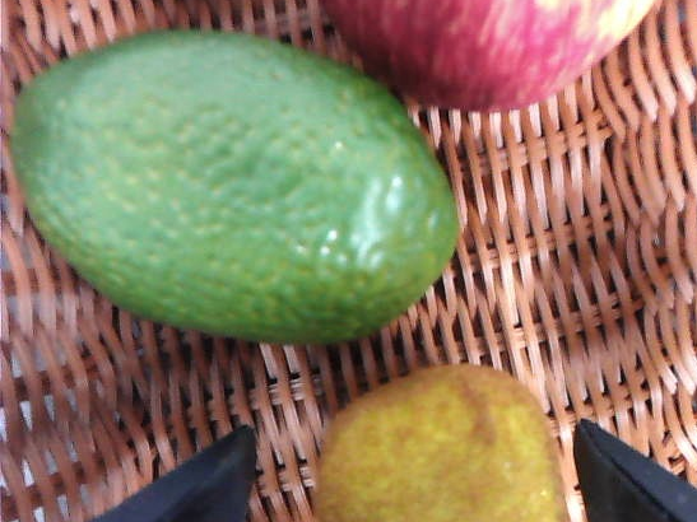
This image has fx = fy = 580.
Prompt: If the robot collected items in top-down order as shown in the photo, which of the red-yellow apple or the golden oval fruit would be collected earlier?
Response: The red-yellow apple

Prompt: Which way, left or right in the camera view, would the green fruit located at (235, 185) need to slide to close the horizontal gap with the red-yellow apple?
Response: Right

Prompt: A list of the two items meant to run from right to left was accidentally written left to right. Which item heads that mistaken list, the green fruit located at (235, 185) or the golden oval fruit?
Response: The green fruit

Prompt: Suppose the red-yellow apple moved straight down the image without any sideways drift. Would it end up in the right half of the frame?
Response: Yes

